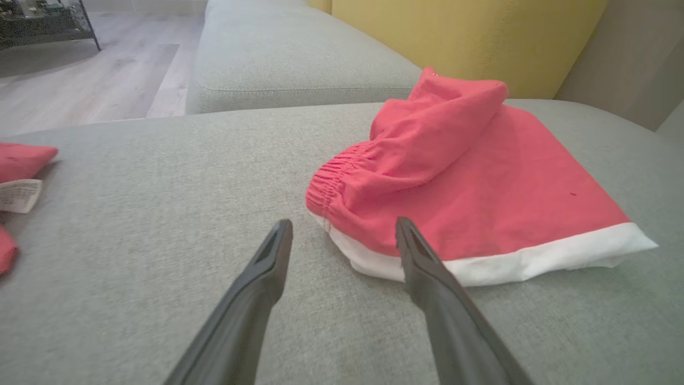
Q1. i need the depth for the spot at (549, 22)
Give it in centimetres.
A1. Around 51.3 cm

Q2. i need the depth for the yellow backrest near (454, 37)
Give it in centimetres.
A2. Around 60.1 cm

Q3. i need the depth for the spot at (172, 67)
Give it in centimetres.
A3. Around 145.9 cm

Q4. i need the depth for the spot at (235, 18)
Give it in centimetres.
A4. Around 79.0 cm

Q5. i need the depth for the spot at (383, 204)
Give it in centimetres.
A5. Around 14.3 cm

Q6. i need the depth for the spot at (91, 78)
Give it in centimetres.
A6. Around 124.0 cm

